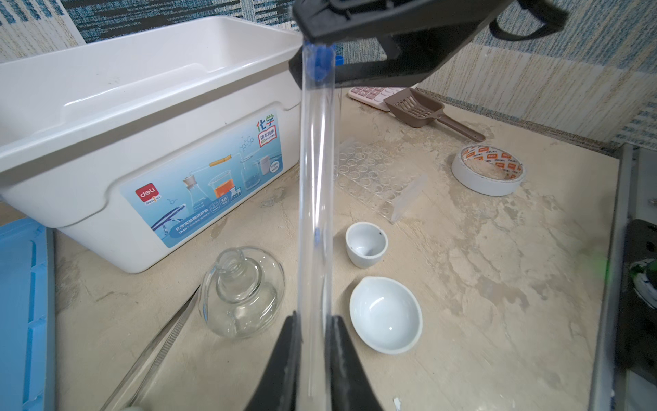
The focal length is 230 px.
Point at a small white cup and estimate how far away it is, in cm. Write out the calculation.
Pixel: (366, 244)
Endpoints: (347, 252), (385, 233)
Span in pixels = √((385 − 347)² + (252 − 233)²) = 42 px
Real span ≈ 4.8 cm
Depth = focal length × real span ÷ span in pixels = 230 × 4.8 ÷ 42 = 26.3 cm
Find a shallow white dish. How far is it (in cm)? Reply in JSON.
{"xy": [385, 315], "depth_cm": 22.4}
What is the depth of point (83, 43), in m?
0.40
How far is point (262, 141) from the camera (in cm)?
29.8
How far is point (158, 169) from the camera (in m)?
0.22
